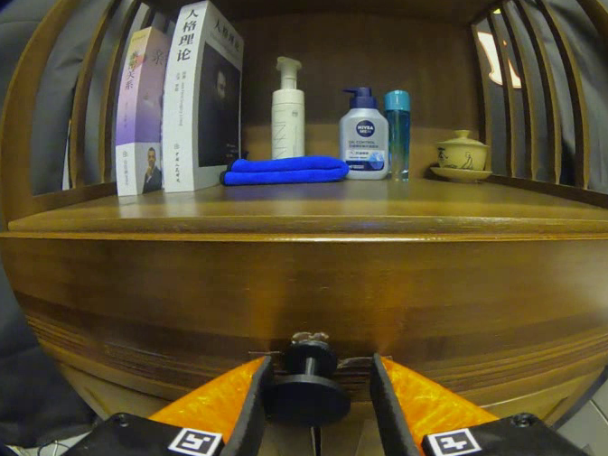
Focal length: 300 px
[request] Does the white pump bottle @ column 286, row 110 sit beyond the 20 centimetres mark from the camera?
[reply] yes
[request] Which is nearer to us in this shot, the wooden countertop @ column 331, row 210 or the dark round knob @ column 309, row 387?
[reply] The dark round knob is closest.
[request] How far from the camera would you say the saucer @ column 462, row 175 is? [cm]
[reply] 34.1 centimetres from the camera.
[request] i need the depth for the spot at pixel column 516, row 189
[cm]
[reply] The depth is 29.9 centimetres.
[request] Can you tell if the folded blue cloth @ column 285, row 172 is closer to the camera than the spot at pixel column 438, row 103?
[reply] yes
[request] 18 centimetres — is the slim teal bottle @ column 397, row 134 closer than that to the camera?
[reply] no
